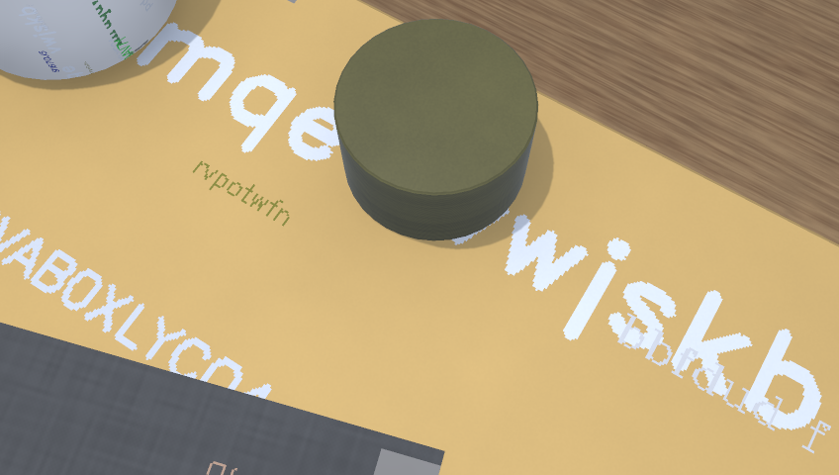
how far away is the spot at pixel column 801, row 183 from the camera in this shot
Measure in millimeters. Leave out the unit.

1127

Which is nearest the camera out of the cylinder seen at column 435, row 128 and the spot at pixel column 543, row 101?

cylinder seen at column 435, row 128

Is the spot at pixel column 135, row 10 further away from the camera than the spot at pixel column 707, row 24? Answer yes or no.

No.

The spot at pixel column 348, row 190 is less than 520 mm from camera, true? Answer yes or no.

Yes.

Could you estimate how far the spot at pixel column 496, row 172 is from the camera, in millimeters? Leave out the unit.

233

